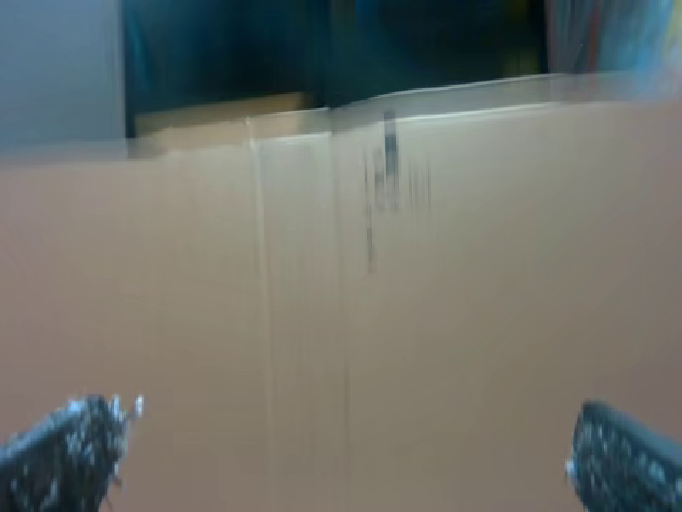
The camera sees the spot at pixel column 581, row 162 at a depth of 68.8 cm.
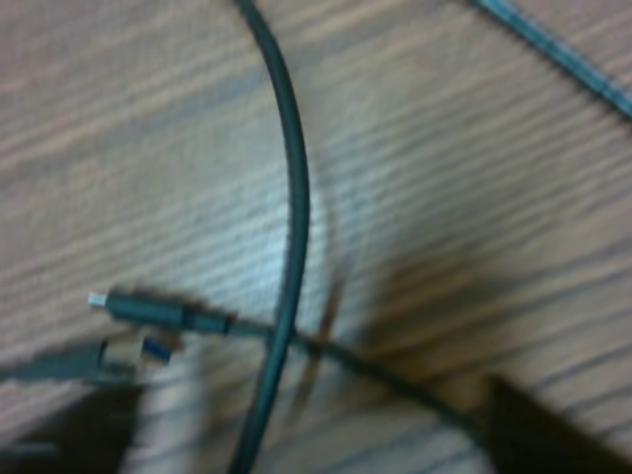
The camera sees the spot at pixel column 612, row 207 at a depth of 12.0 cm.
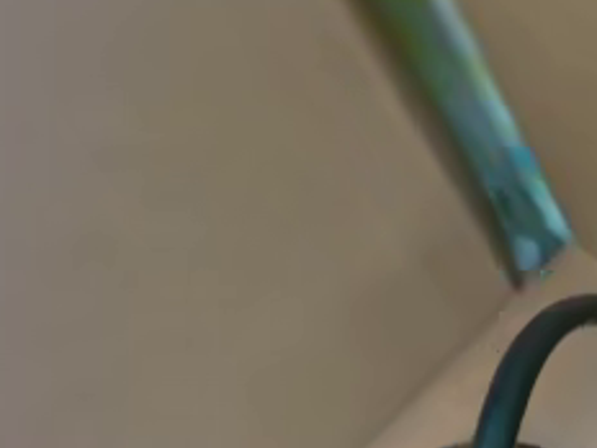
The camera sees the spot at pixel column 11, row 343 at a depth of 55.0 cm.
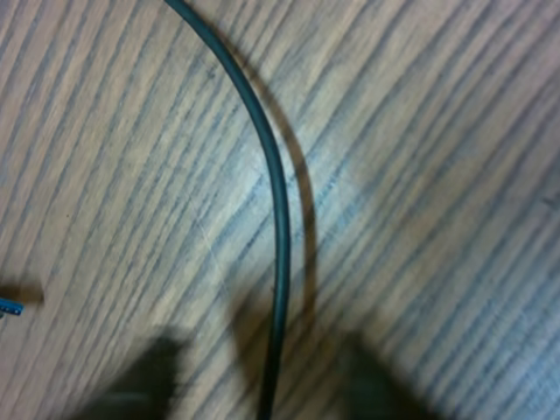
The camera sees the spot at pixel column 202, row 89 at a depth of 12.8 cm.
